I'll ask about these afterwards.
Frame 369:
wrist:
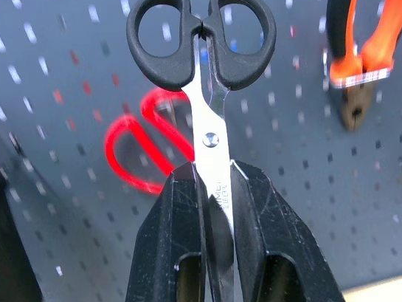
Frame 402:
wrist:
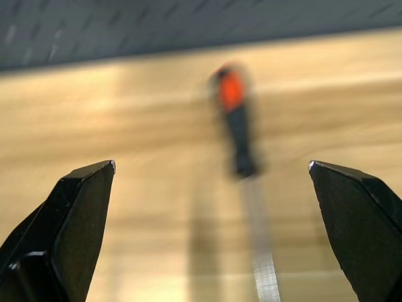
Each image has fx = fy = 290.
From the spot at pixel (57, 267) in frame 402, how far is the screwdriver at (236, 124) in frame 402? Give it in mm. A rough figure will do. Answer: 170
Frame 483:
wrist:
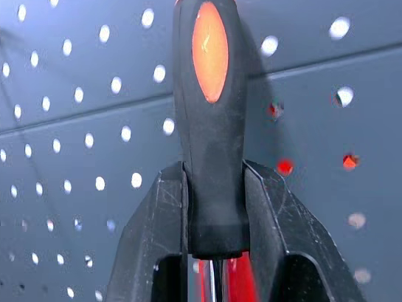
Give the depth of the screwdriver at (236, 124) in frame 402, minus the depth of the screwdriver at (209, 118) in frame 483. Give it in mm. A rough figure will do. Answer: 128
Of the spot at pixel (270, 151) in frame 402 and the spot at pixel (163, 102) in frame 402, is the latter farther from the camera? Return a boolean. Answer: true
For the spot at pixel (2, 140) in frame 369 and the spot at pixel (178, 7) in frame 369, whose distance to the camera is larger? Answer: spot at pixel (2, 140) in frame 369
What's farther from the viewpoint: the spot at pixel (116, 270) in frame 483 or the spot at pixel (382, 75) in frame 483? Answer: spot at pixel (382, 75) in frame 483
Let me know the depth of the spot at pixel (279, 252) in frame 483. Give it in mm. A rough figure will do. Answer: 63
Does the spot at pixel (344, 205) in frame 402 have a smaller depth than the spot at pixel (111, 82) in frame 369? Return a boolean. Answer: true
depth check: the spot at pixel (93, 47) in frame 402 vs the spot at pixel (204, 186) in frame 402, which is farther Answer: spot at pixel (93, 47) in frame 402
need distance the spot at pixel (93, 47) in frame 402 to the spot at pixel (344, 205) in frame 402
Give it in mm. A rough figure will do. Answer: 267
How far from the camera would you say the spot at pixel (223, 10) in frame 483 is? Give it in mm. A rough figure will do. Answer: 90
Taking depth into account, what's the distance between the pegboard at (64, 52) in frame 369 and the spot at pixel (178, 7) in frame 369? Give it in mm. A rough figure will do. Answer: 128
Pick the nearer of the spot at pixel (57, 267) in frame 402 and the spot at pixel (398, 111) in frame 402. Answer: spot at pixel (57, 267) in frame 402
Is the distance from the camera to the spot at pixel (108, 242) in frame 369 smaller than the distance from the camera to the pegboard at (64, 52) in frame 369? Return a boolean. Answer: false
